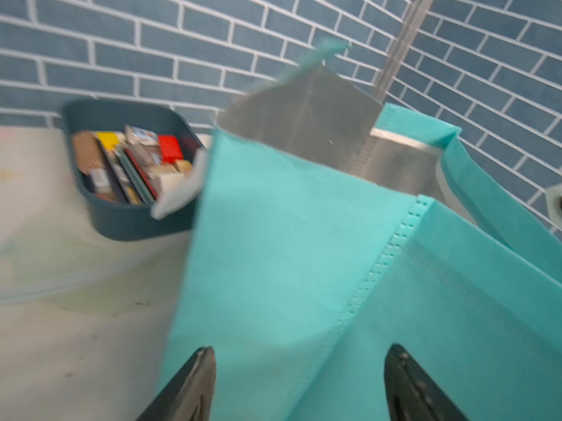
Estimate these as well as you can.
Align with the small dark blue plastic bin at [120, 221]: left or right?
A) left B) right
A)
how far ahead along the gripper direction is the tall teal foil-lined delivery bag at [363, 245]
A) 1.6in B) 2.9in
A)
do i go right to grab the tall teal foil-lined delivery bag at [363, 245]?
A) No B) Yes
B)
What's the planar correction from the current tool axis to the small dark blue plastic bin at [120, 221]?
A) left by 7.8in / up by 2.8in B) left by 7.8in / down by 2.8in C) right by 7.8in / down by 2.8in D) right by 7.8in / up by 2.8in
B)
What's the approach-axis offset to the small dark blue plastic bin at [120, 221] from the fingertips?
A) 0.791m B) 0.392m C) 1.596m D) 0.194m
D)
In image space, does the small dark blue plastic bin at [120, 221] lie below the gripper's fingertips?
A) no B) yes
A)
